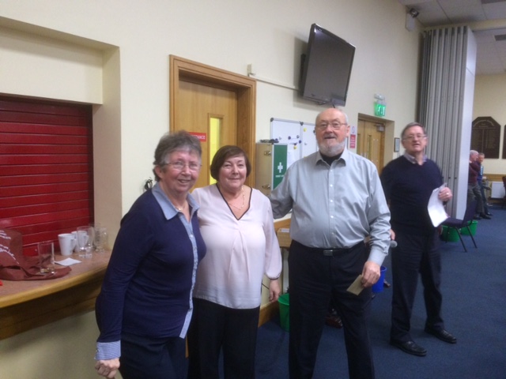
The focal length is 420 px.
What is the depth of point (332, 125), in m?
2.249
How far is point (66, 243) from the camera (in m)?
2.180
